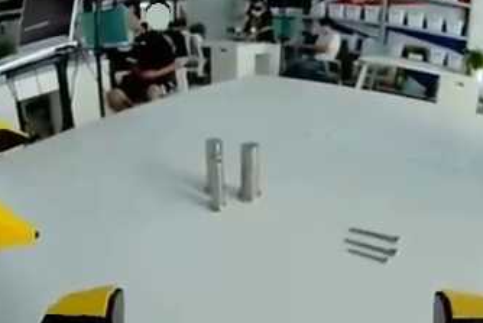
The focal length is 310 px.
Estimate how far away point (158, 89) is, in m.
2.096
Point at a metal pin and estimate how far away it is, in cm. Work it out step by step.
Pixel: (249, 191)
Endpoints: (250, 142), (250, 200)
Span in pixels = 200 − 142 = 58 px
Real span ≈ 6.6 cm
Distance = focal length × real span / span in pixels = 310 × 6.6 / 58 = 35.3 cm
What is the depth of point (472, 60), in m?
2.638
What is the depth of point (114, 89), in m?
2.112
